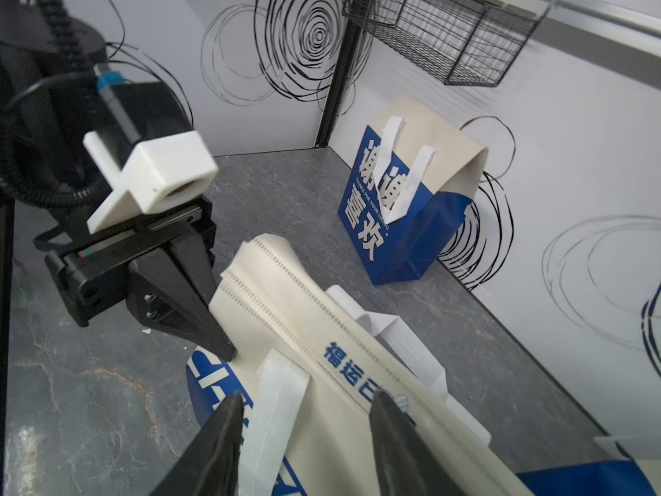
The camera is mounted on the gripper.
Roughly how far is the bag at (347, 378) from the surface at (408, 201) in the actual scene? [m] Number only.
0.332
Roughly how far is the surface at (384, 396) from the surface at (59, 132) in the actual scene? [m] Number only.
0.210
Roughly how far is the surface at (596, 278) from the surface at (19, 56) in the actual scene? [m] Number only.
0.699
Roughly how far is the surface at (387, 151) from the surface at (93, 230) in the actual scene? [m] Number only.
0.411
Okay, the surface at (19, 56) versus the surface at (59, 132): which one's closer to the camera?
surface at (19, 56)
